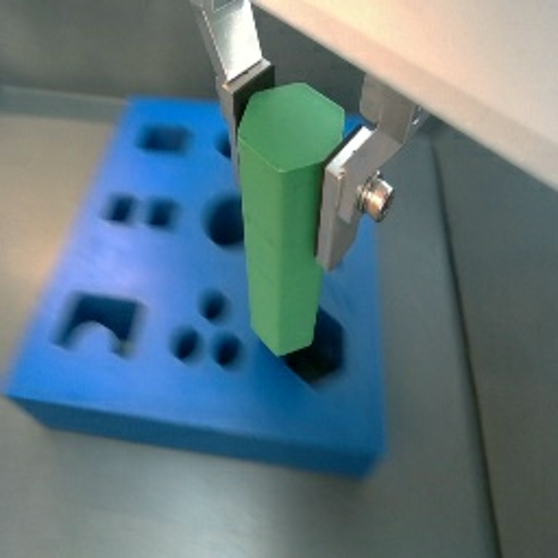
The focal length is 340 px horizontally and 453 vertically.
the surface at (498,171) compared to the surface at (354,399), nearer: The surface at (354,399).
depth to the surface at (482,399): 9.7 inches.
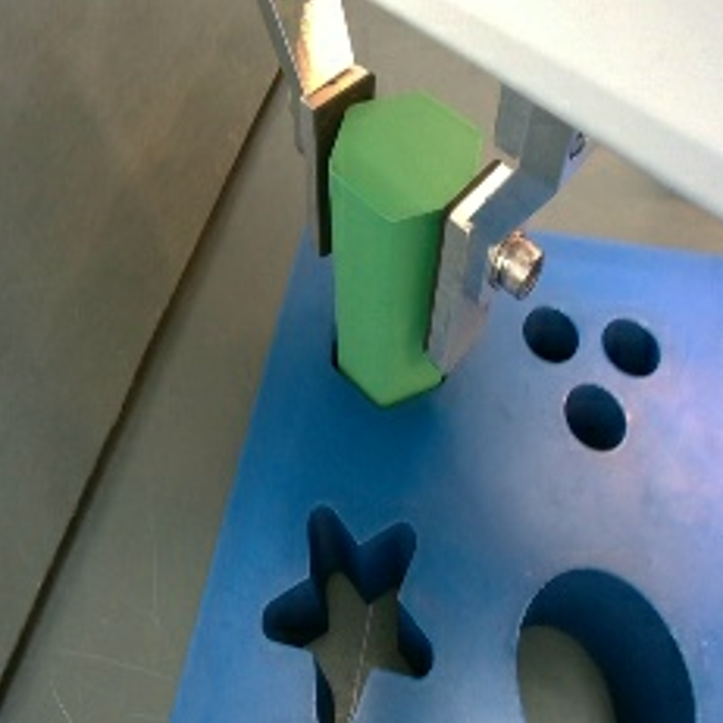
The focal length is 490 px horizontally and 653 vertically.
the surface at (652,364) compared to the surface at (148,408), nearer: The surface at (652,364).
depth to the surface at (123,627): 7.2 inches.
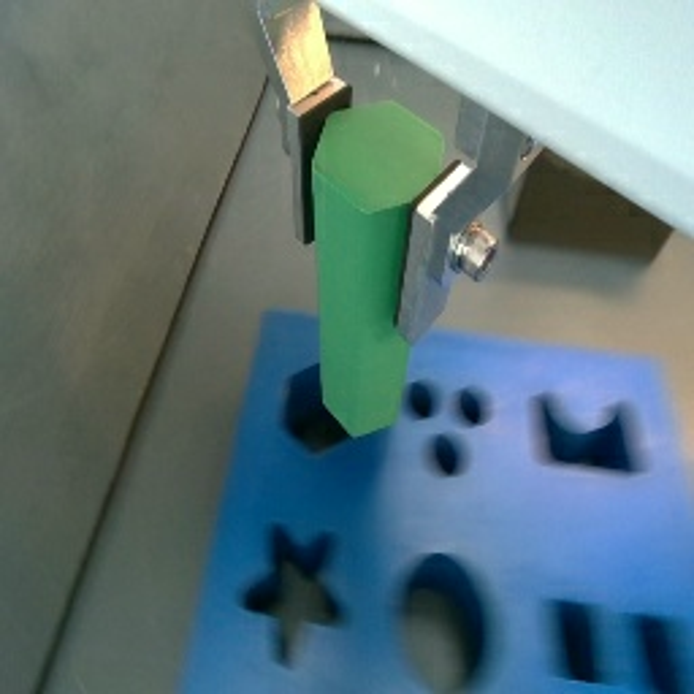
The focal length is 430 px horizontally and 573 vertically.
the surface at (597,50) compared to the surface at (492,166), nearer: The surface at (597,50).
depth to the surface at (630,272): 13.3 inches.
